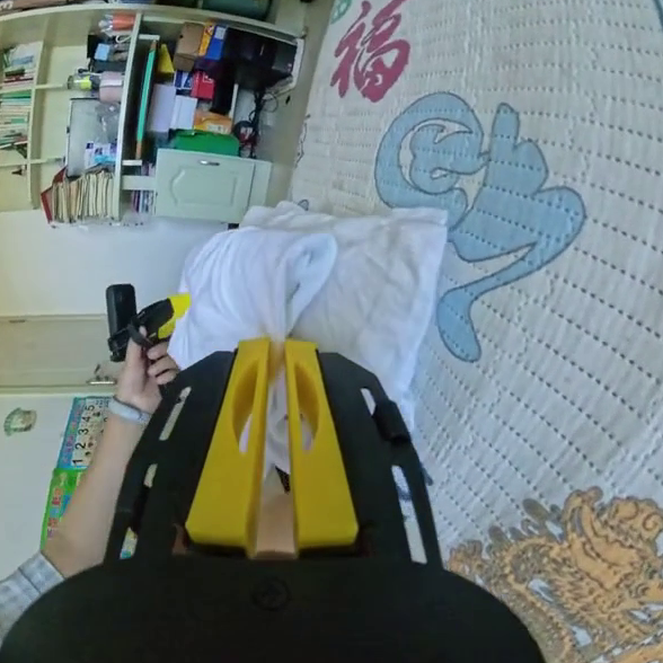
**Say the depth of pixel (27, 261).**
About 1.73 meters

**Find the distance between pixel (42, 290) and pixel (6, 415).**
About 1.26 meters

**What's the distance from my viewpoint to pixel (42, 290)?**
About 1.91 meters

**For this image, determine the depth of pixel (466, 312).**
About 0.18 meters

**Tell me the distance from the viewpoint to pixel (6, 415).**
About 1.14 meters

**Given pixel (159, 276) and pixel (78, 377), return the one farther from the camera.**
Pixel (159, 276)

